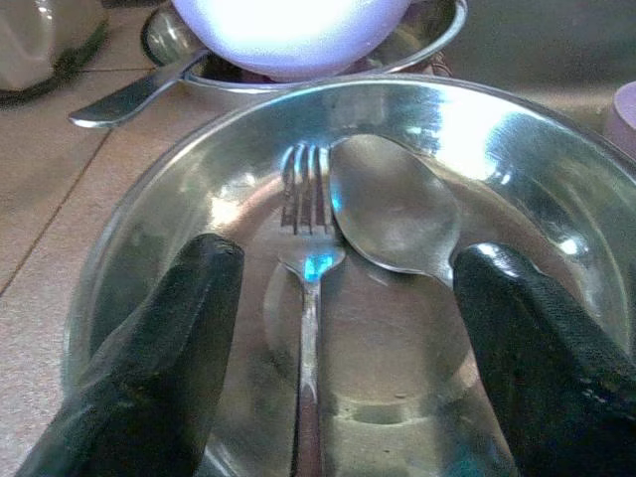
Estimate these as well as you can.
1. What's the distance from my viewpoint to the fork at column 312, row 250?
14.2 cm.
2. What's the distance from my viewpoint to the utensil handle at column 308, row 442?
9.6 cm.
3. What's the distance from my viewpoint to the spoon at column 402, row 228?
14.4 cm.
4. Give me the direct distance from the spoon at column 402, row 228 to the utensil handle at column 308, row 442.
Roughly 7.9 cm.
5. Tell me the width of the spoon at column 402, row 228 in the real world.
I'd put it at 4.9 cm.
